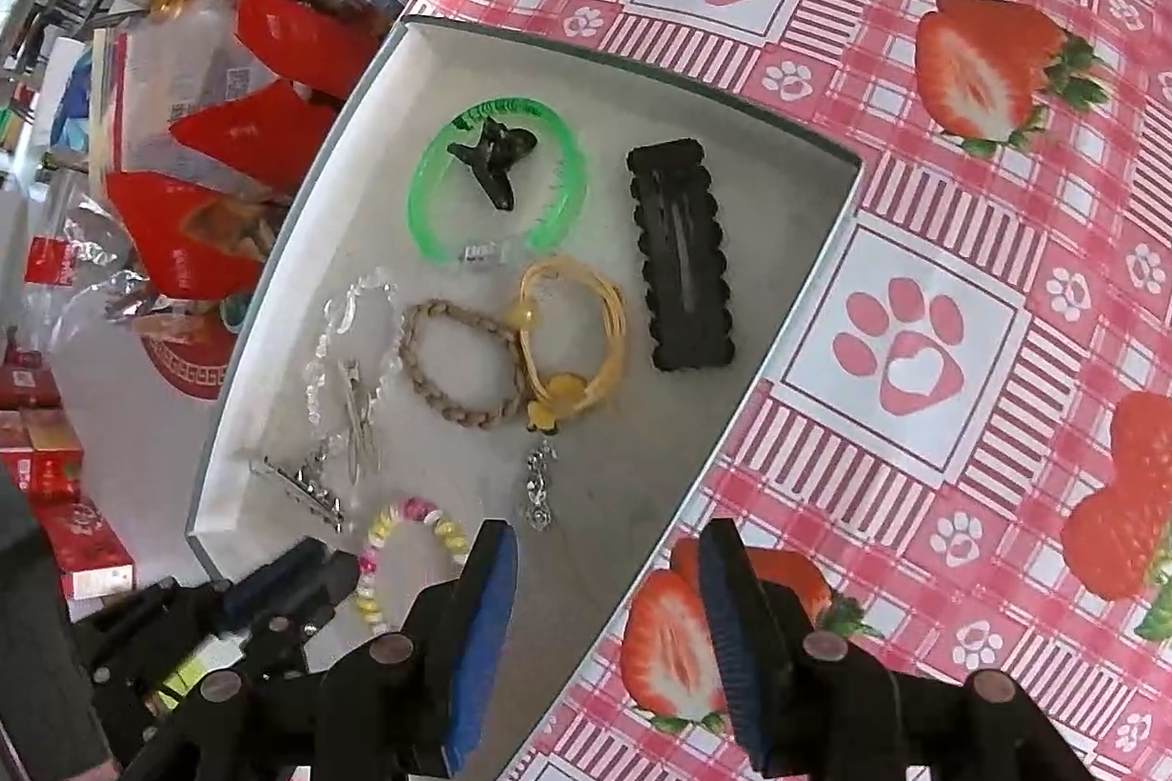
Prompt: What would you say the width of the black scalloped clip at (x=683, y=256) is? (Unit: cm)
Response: about 2.8 cm

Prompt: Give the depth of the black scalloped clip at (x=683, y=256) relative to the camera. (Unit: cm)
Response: about 19.5 cm

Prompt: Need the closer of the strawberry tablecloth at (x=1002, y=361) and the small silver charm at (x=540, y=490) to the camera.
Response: the strawberry tablecloth

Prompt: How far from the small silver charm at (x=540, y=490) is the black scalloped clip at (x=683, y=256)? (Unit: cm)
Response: about 9.8 cm

